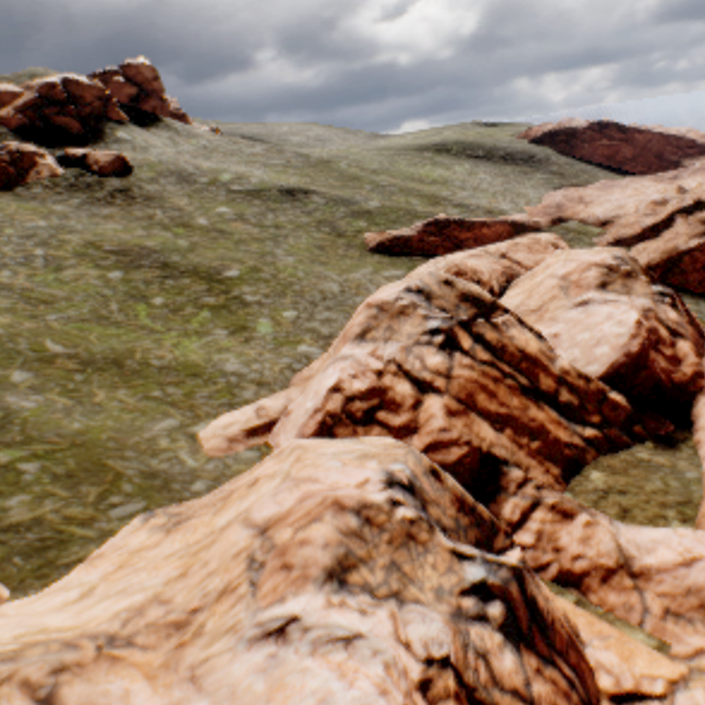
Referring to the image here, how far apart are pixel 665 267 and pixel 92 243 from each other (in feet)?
141

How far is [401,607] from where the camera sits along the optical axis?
1944 cm

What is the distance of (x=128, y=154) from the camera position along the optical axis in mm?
72474

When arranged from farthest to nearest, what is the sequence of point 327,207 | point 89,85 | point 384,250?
point 89,85
point 327,207
point 384,250

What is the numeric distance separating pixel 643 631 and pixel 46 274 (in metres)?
39.5

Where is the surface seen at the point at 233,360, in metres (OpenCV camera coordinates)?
(-5.94, 0.02, 41.60)

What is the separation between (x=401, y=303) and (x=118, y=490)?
14.3 m

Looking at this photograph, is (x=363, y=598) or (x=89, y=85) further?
(x=89, y=85)

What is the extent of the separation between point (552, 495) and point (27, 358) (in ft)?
81.1

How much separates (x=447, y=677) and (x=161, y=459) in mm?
18390

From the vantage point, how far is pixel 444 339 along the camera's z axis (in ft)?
113

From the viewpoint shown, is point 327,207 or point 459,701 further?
point 327,207

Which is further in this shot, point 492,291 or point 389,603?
point 492,291

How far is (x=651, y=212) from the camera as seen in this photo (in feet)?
224

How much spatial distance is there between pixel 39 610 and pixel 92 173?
49513 millimetres

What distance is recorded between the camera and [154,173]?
69.4 meters

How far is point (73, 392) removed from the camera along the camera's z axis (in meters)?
36.7

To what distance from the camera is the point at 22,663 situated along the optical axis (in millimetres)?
20504

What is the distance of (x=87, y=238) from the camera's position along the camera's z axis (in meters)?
56.2

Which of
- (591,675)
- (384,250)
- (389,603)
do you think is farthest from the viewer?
(384,250)

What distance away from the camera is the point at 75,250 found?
54.0 m

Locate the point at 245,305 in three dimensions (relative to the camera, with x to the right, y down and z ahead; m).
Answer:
(-6.32, -3.28, 48.38)

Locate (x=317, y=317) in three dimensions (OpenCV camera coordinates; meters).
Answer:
(-1.93, -2.49, 47.67)
